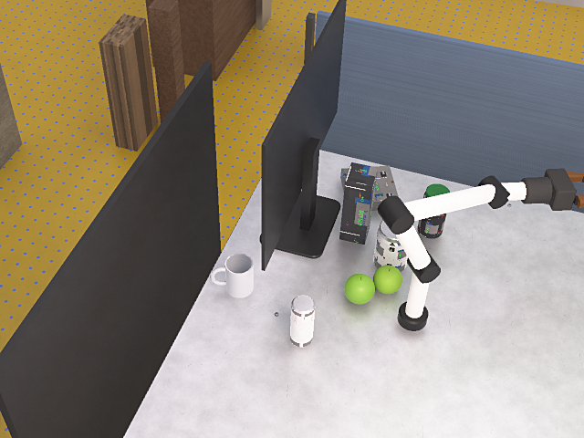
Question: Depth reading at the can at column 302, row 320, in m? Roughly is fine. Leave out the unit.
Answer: 1.8

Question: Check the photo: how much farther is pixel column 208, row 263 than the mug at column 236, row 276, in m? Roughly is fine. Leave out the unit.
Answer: 0.8

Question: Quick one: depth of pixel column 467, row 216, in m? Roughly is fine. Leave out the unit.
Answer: 2.2

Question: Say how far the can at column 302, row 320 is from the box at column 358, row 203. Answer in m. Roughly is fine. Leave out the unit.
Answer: 0.4

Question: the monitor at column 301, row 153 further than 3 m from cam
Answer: No.

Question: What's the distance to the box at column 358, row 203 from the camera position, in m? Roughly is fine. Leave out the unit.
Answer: 2.1

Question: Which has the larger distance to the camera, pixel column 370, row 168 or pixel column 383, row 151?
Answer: pixel column 383, row 151

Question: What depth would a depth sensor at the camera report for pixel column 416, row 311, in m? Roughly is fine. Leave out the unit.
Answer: 1.9

